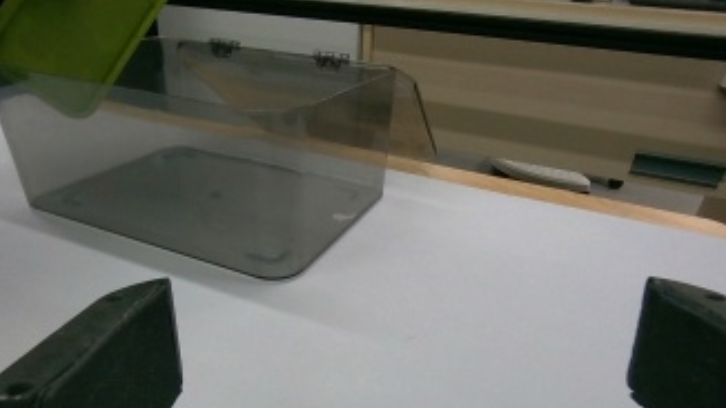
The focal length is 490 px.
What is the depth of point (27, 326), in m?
0.23
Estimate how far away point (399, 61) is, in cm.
141.2
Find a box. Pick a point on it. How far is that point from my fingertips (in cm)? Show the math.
Where the fingertips would meet: pixel (400, 302), depth ≈ 11.2 cm
Box: pixel (210, 157), depth ≈ 25.2 cm
Forward = object depth - fingertip depth = 25.2 - 11.2 = 14.0 cm
Right of the fingertips ≈ -8.7 cm
Down from the fingertips ≈ -6.5 cm
Distance = sqrt(forward^2 + right^2 + down^2) = sqrt(14.0^2 + (-8.7)^2 + (-6.5)^2) = 17.7 cm
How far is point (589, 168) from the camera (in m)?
1.34
